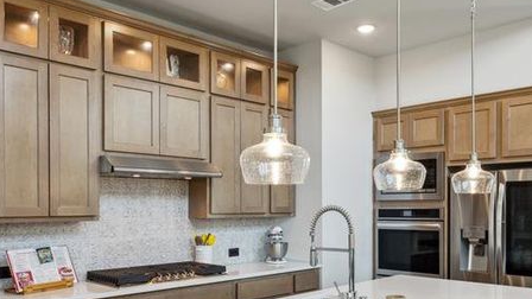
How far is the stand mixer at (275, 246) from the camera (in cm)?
473.8
